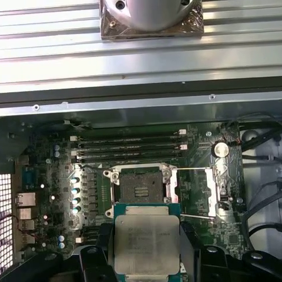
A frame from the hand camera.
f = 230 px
Please report the distance between the lens and pixel (49, 245). No need to be exact. Write numbers in words.
Answer: thirty-one centimetres
Where along the depth axis is the cpu seen at (147, 243), counting from the camera? No need to be exact. Write numbers in words.
Answer: fifteen centimetres
Tell me: pixel (264, 221) or pixel (99, 115), which is nearer the camera?
Answer: pixel (99, 115)
Report the point-to-point distance between pixel (264, 221) and pixel (84, 141). No need to be exact. Write numbers in words.
Answer: twenty-eight centimetres
From the camera's point of view, is pixel (192, 176) or pixel (81, 106) farther away?
Answer: pixel (192, 176)
what's the real distance pixel (99, 115) to the cpu seen at (147, 243)
No need to be exact. Write numbers in words.
Answer: sixteen centimetres
